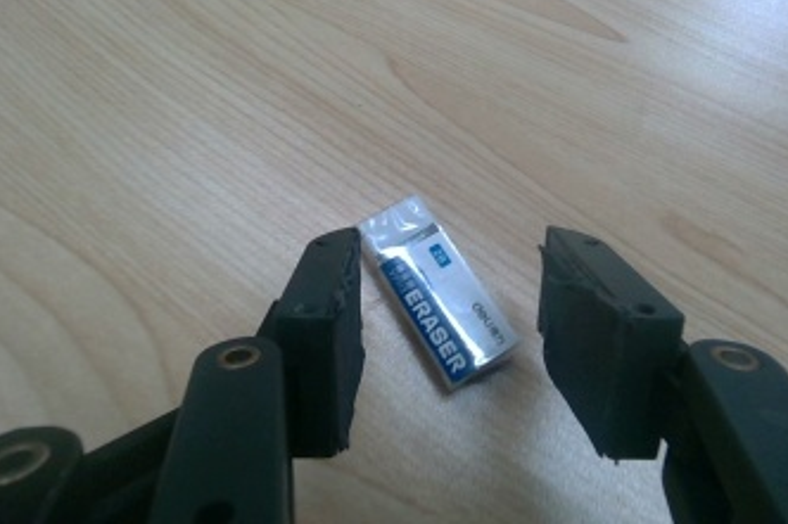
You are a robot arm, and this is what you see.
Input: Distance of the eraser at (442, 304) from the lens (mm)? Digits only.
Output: 113
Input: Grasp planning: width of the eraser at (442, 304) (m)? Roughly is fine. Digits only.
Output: 0.02
